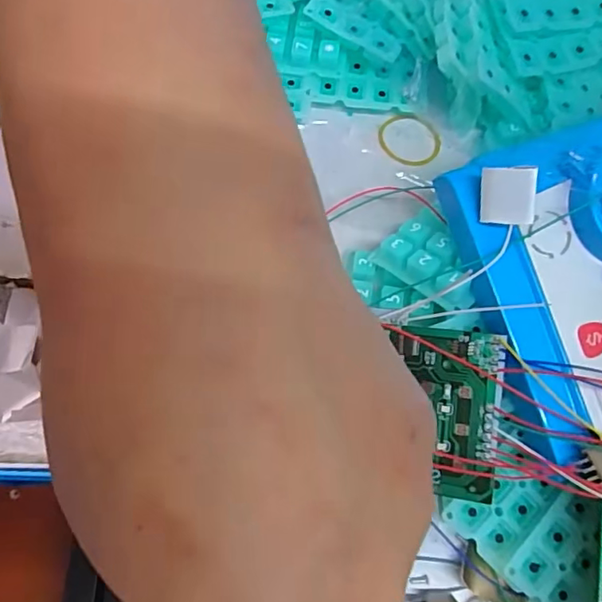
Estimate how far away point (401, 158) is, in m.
0.284
